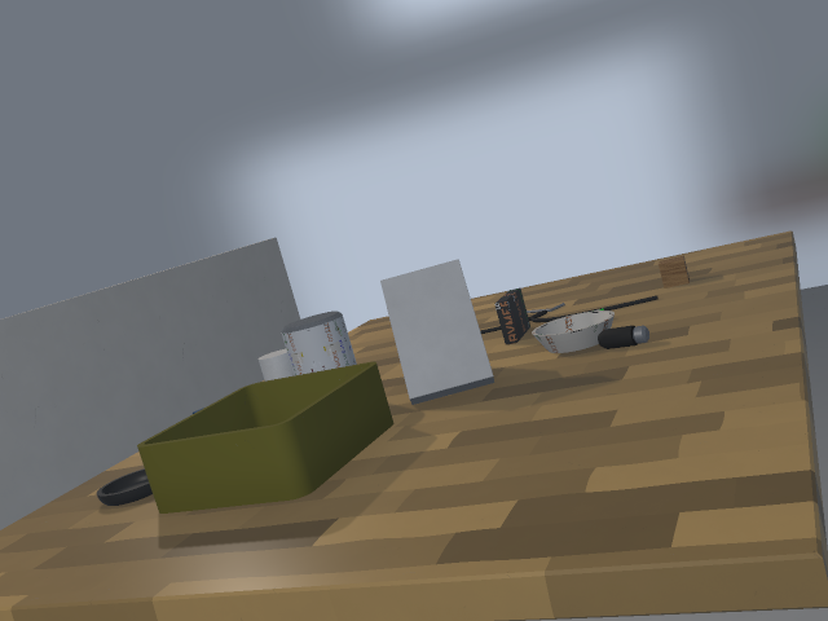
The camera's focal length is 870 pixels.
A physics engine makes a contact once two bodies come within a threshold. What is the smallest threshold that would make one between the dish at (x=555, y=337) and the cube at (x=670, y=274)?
20.1 cm
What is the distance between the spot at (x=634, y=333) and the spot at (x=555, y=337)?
9.3 cm
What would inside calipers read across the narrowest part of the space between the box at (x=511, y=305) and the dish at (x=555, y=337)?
6.4 cm
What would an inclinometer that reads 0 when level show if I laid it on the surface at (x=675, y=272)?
90°
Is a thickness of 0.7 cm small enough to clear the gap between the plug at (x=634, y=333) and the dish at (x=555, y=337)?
Yep
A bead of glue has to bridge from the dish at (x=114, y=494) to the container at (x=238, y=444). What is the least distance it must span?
4.0 cm
